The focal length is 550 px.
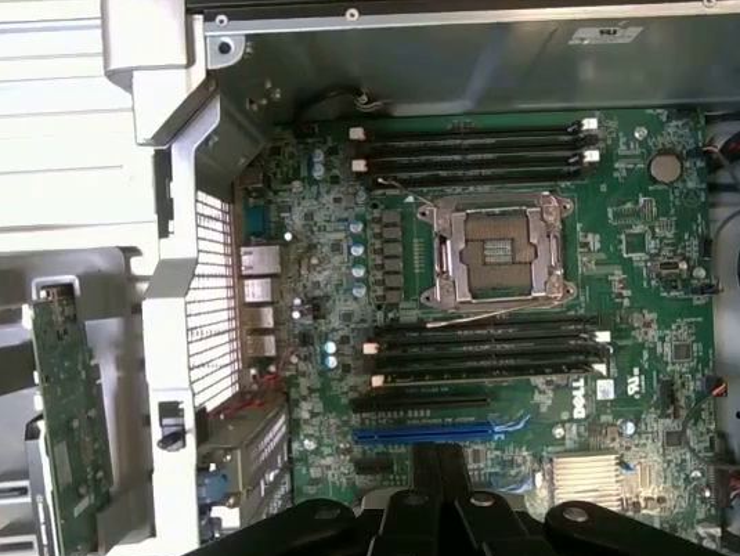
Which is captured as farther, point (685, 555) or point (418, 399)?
point (418, 399)

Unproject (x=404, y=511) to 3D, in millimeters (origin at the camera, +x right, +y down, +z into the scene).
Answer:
(7, 47, 108)

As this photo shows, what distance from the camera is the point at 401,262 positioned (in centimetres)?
35.3

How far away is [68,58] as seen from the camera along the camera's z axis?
1.274 feet

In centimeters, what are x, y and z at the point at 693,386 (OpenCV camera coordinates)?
(21.5, 7.2, 34.8)

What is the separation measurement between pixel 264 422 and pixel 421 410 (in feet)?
0.347

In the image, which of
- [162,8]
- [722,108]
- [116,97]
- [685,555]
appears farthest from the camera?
[116,97]

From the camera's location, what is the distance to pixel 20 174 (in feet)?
1.278

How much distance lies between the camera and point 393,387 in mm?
355

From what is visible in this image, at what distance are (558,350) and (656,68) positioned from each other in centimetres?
17.3

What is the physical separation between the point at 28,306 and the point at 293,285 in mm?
147

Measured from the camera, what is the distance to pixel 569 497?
348 millimetres

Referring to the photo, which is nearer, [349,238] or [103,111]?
[349,238]

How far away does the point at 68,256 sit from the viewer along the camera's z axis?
1.258 ft

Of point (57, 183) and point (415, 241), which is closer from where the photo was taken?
point (415, 241)

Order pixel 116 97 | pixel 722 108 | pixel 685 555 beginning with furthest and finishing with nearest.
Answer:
pixel 116 97 > pixel 722 108 > pixel 685 555

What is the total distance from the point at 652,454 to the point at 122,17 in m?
0.379

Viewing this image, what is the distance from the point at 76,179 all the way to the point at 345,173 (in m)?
0.189

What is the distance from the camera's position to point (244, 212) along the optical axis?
0.348 meters

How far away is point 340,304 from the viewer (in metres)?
0.356

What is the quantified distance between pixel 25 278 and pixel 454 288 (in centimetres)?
29.1

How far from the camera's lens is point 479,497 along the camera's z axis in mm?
118

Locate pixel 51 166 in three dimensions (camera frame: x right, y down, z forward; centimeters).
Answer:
(-22.0, -7.7, 38.8)
